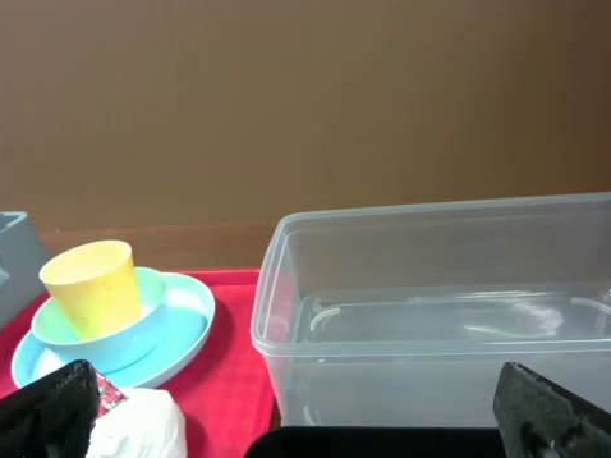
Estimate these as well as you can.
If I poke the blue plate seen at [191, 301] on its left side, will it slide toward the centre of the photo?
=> Yes.
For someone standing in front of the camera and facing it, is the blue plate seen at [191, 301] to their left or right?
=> Right.
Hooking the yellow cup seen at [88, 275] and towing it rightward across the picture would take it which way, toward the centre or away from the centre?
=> Toward the centre.
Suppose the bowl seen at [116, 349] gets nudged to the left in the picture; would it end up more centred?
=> No.
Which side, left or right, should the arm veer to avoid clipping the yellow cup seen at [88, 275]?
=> Right.
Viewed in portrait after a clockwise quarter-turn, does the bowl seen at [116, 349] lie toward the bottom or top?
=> Top.
